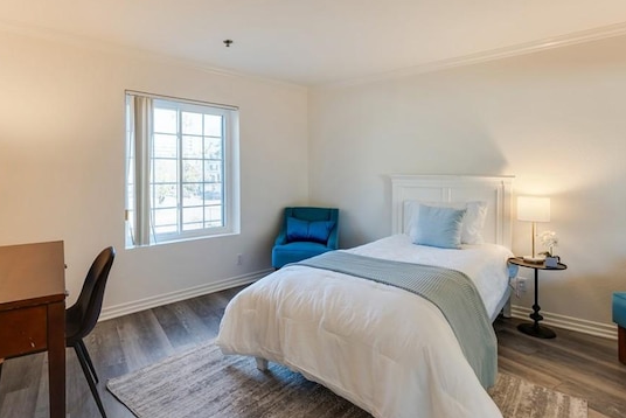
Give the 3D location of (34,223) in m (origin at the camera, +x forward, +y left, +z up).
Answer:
(2.87, 2.28, -0.12)

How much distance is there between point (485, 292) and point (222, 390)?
1.83 meters

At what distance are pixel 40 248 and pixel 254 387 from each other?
1578 millimetres

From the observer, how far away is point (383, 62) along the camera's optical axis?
3914 millimetres

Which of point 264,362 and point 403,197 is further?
point 403,197

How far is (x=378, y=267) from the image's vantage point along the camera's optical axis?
8.02ft

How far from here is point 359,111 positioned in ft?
15.1

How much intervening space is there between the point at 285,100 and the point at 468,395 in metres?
4.04

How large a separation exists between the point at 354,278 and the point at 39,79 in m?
2.92

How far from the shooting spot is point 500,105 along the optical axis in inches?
144

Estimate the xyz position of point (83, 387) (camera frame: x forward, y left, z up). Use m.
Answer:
(2.16, 1.43, -1.10)

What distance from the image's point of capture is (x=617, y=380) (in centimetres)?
246

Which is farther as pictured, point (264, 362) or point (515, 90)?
point (515, 90)

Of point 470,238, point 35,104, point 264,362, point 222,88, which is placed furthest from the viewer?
point 222,88

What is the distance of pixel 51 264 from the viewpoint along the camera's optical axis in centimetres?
175

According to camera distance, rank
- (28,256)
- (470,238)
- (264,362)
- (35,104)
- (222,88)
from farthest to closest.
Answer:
(222,88) > (470,238) > (35,104) > (264,362) > (28,256)

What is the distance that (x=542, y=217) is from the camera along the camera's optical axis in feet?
10.4

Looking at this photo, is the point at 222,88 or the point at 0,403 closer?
the point at 0,403

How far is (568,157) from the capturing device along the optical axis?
3.33 meters

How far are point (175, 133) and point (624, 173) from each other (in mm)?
4019

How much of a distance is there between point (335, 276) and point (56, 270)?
1.49 meters

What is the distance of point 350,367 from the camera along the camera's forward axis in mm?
1838

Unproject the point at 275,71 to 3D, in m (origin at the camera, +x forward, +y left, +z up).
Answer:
(4.22, 0.44, 1.55)
